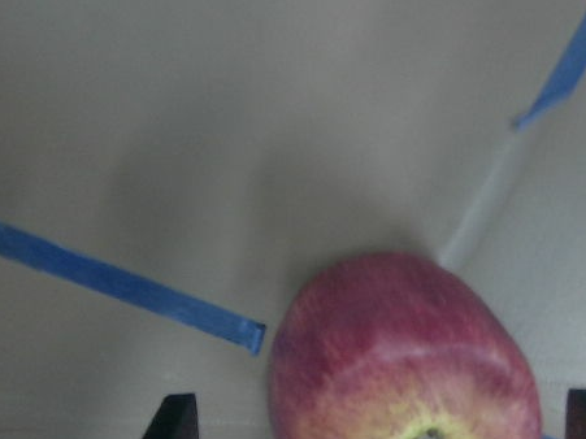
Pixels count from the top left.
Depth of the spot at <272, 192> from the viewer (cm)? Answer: About 21.6 centimetres
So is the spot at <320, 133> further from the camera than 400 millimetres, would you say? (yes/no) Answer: No
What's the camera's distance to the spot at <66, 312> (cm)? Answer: About 22.0 centimetres
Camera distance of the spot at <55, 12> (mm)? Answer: About 191 millimetres
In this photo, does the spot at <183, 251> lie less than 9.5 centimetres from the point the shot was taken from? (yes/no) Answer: No
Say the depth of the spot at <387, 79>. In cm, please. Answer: About 20.8 centimetres
